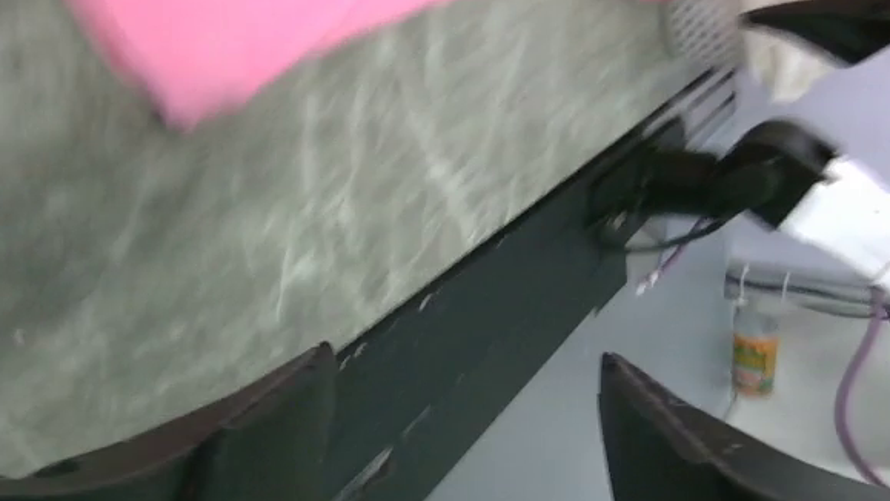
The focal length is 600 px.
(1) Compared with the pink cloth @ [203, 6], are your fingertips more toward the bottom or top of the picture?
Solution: bottom
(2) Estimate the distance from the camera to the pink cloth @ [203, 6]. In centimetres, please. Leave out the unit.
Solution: 22.3
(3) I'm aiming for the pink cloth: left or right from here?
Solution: left
